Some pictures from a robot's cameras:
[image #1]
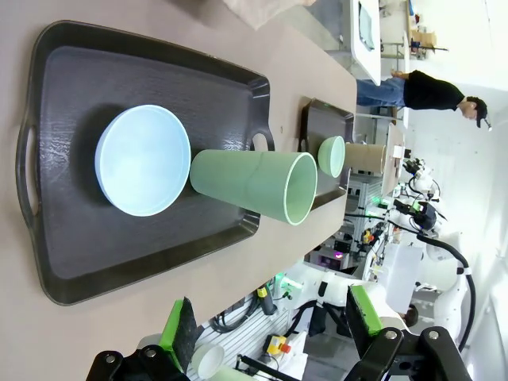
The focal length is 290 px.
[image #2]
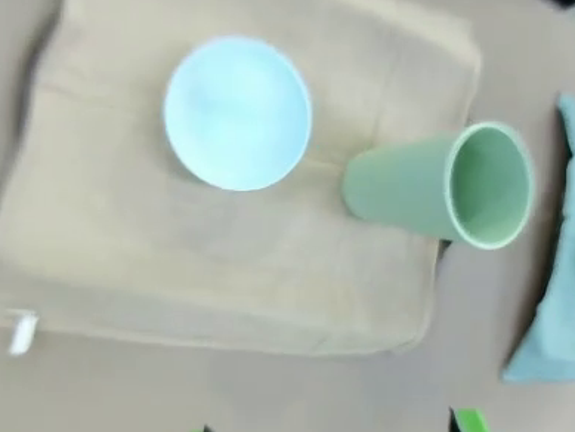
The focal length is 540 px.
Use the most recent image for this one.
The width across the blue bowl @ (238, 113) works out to 116 millimetres.
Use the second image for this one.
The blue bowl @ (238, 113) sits 412 millimetres from the camera.
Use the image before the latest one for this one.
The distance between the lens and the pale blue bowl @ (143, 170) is 314 millimetres.
